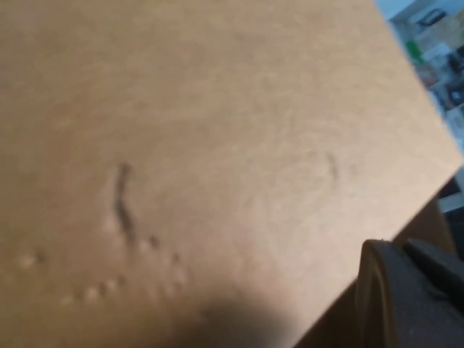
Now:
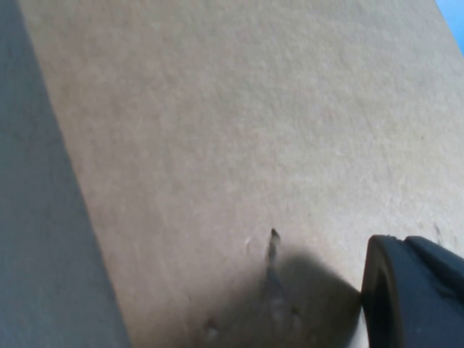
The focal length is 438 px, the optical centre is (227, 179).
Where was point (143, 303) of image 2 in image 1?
out of view
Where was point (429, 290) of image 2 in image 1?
on the gripper
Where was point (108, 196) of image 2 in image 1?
out of view
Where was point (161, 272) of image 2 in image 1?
out of view
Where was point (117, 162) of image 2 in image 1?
out of view
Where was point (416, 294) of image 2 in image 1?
on the gripper
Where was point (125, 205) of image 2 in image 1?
out of view
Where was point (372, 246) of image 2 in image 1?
on the gripper
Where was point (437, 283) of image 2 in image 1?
on the gripper
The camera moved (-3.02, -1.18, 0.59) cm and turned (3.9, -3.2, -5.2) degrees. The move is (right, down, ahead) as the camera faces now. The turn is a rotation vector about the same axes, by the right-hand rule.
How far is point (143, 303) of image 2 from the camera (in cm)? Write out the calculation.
Match in image 1: out of view, so can't triangulate
Depth by eye ≈ 8.2 cm
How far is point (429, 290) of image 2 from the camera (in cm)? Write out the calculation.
Match in image 1: it moves with the camera, so can't triangulate
Depth by eye ≈ 8.7 cm
